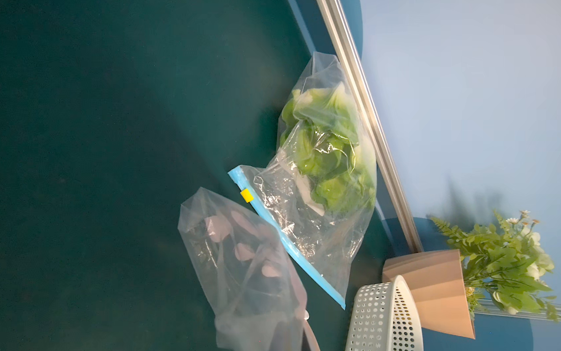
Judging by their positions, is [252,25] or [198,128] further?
[252,25]

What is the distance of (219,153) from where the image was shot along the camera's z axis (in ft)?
0.825

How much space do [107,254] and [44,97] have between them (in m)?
0.105

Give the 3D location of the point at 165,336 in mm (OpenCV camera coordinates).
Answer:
(-93, 122, 172)

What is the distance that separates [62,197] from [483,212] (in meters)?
0.752

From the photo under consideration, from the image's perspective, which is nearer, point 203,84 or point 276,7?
point 203,84

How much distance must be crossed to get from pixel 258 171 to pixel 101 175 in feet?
0.432

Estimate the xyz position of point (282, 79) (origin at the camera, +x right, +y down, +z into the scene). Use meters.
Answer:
(0.005, -0.144, 0.381)

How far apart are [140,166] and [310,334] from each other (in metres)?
0.176

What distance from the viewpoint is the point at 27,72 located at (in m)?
0.155

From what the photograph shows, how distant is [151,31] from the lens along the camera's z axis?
226 millimetres

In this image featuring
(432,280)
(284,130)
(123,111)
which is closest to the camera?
(123,111)

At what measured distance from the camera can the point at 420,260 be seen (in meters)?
0.510

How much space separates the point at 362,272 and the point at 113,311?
452 mm

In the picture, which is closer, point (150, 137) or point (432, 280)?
point (150, 137)

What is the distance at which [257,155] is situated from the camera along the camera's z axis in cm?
29.6

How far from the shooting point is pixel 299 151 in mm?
286

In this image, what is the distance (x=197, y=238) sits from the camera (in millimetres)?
206

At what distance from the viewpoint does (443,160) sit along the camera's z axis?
19.81 inches

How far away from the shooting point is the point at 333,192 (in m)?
0.314

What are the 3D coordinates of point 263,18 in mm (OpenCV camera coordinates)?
(-26, -225, 371)

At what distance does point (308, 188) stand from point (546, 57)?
0.436m

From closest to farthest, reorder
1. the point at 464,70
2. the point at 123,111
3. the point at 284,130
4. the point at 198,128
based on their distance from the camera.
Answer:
the point at 123,111 → the point at 198,128 → the point at 284,130 → the point at 464,70
